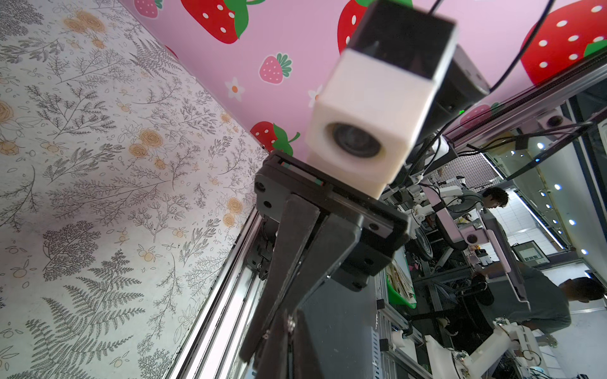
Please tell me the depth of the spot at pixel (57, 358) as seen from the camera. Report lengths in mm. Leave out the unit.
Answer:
226
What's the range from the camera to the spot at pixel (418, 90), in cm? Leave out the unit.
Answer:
6.0
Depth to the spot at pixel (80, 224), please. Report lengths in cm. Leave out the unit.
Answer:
28.5
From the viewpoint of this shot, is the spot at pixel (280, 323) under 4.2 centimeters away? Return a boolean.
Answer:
false
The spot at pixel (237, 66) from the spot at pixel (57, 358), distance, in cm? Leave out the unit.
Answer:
63.6
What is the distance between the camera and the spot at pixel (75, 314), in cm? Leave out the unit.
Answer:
24.8
